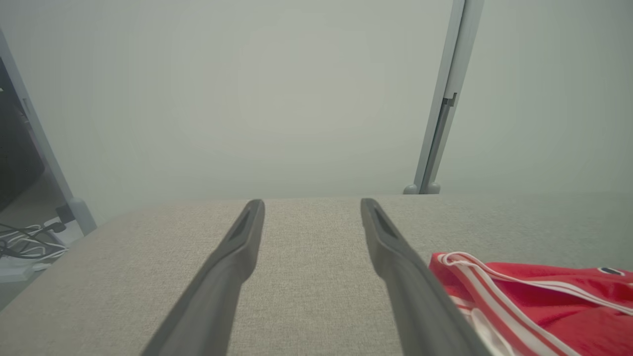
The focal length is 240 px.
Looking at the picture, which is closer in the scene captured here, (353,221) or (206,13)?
(353,221)

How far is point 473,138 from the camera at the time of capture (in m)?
0.675

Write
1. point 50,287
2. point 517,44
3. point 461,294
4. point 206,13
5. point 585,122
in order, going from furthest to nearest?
point 585,122 → point 517,44 → point 206,13 → point 50,287 → point 461,294

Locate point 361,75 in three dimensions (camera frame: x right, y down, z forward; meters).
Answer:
(0.105, -0.271, 0.568)

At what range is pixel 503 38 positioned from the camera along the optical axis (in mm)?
558

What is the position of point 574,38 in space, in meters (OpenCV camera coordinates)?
(0.655, -0.384, 0.565)

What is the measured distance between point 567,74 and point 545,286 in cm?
75.4

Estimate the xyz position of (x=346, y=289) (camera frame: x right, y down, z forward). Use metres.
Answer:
(0.028, 0.097, 0.230)

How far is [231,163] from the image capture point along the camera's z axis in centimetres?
62.7

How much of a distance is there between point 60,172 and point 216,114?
1.433 ft

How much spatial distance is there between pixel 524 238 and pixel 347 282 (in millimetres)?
249

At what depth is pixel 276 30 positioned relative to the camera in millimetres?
506

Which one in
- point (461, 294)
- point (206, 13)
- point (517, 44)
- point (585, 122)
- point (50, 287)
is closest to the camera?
point (461, 294)

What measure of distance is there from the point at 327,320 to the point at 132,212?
35.8 cm

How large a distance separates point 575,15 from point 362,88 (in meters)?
0.559

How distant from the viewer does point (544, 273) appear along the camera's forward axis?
8.07 inches

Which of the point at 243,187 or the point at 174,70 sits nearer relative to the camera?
the point at 174,70

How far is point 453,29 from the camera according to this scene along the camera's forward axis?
54.6 centimetres

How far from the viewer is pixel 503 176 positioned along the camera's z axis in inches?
29.21

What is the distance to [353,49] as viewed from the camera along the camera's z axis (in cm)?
54.1

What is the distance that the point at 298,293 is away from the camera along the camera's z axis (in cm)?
22.6

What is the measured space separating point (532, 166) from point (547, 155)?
53 mm

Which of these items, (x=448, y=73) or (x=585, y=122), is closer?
(x=448, y=73)
